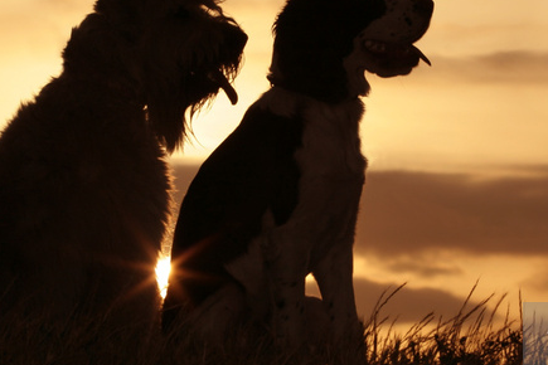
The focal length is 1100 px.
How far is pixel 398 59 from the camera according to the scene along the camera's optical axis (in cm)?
709

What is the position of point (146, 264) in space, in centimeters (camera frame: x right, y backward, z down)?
(-80, -697, 52)

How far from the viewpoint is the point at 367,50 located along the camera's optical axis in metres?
7.12

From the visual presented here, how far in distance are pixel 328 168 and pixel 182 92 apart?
1.35 meters

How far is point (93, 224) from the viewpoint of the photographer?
6.69 metres

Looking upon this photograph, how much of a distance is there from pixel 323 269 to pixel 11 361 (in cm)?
219

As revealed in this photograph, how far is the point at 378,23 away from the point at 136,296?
2336 millimetres

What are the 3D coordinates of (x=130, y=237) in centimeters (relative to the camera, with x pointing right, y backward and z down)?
(-89, -686, 34)

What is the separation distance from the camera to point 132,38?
7.30 m

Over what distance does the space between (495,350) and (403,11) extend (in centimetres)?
227

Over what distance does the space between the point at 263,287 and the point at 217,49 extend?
1.79 m

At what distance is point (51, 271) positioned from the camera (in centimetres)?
657

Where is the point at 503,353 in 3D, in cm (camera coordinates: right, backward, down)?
(137, -651, 102)

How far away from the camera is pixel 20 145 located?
6769 mm

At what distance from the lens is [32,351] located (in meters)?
5.70

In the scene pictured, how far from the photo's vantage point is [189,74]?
7.58 meters

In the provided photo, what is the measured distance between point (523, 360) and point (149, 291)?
7.71 feet

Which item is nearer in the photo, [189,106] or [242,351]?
[242,351]

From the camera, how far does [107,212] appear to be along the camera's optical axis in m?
6.74
